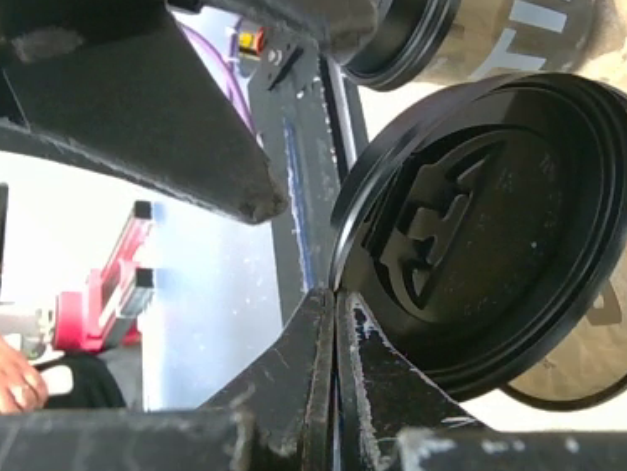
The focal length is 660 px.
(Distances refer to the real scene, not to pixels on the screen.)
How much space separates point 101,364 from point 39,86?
3.354 ft

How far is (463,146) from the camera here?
0.489ft

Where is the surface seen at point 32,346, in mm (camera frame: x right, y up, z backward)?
(-491, -194, -1176)

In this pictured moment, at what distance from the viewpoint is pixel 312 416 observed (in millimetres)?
79

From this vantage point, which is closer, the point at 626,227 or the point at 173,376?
the point at 626,227

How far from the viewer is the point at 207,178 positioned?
0.571 ft

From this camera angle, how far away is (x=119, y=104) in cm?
17.9

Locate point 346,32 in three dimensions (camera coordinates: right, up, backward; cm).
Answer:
(0.6, 3.6, -11.6)

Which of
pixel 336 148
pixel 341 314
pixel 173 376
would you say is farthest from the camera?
pixel 173 376

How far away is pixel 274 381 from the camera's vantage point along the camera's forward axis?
9.2cm

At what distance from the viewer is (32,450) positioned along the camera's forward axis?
34 millimetres

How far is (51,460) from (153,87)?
162 millimetres

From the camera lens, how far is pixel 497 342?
160 mm

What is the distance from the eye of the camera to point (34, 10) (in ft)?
0.596

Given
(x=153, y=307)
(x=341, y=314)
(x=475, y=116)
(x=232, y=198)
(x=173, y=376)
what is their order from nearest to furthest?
(x=341, y=314), (x=475, y=116), (x=232, y=198), (x=173, y=376), (x=153, y=307)

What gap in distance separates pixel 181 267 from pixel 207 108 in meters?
0.644

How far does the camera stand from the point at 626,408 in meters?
0.254

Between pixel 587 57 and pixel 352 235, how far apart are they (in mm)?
196

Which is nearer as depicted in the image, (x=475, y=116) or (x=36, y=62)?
(x=475, y=116)

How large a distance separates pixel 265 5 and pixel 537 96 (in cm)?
6.8

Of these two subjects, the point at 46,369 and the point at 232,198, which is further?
the point at 46,369

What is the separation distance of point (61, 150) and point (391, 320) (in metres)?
0.095

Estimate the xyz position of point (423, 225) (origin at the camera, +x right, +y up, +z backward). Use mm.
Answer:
(25, 2, -151)
